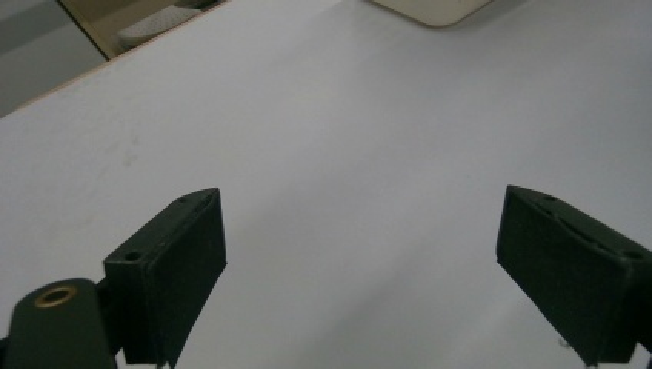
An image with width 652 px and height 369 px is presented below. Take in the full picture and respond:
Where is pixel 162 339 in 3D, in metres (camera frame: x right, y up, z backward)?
(-0.033, -0.031, -0.066)

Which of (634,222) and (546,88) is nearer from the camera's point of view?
(634,222)

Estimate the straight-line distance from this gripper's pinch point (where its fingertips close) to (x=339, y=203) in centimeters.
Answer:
7.9

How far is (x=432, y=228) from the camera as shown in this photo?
16.9cm

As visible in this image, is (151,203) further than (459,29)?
No

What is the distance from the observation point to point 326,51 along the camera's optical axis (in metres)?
0.286

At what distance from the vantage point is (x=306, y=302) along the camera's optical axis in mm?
162

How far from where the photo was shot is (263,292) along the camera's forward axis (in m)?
0.169

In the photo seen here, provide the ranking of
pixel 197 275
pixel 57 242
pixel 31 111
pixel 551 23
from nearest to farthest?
pixel 197 275
pixel 57 242
pixel 551 23
pixel 31 111

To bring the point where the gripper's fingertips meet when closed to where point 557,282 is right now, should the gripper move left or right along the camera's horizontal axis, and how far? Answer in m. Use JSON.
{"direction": "right", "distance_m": 0.043}

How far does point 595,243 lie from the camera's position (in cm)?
6.7

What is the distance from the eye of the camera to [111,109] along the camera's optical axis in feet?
1.009

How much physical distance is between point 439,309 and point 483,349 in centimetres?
2.2

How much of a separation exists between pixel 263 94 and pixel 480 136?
0.165m

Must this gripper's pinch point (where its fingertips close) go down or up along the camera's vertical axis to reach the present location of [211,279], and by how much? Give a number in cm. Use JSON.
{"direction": "down", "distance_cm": 1.9}

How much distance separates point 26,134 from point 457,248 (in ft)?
1.272

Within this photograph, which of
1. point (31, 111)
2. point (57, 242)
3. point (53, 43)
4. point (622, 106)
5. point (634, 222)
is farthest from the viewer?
point (53, 43)

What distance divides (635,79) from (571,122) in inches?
2.07

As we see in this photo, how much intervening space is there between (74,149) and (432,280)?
0.994 feet

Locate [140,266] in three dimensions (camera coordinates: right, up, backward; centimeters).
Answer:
(-3.4, -1.5, -6.2)

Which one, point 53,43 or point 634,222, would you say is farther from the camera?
point 53,43

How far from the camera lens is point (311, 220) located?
188mm

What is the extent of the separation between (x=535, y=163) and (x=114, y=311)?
196mm

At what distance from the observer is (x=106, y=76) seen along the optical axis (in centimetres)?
35.0

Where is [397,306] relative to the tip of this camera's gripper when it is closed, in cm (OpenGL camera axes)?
(2.2, -4.9, -3.8)

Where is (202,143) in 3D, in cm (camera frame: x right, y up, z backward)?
(-9.2, 3.0, -25.0)

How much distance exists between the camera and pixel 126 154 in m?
0.263
